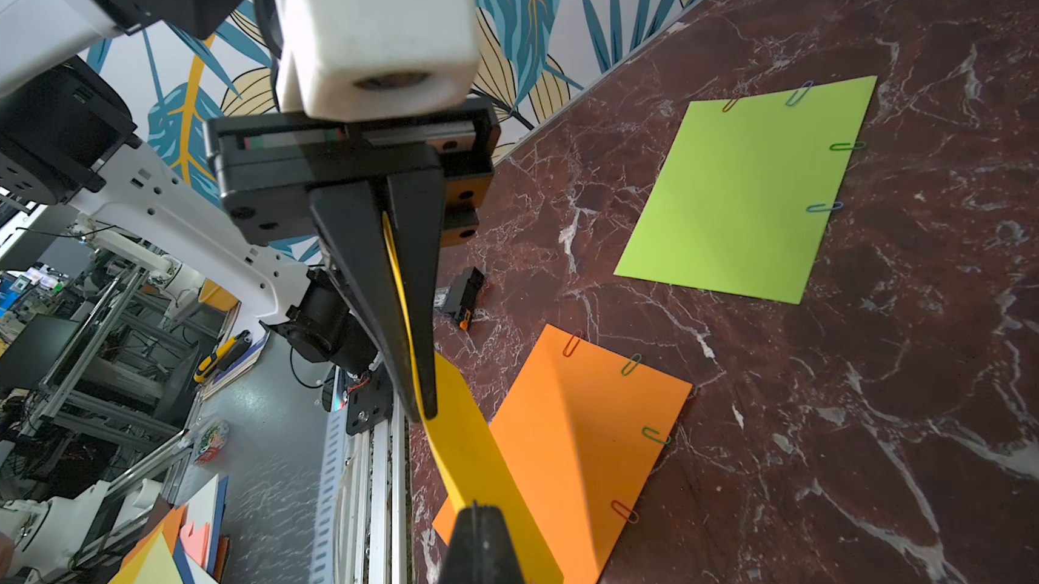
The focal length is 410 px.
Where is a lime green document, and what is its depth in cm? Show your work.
Pixel: (726, 231)
Opposite edges: (670, 149), (830, 204)
Span in the image = sqrt((830 - 670)^2 + (204 - 149)^2) = 169 px
True span: about 15.5 cm
Depth = focal length * true span / span in the image = 410 * 15.5 / 169 = 37.6 cm
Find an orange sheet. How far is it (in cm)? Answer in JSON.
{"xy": [573, 418], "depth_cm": 35.1}
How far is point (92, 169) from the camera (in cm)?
32.2
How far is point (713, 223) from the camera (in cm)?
36.5
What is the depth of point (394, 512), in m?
0.415
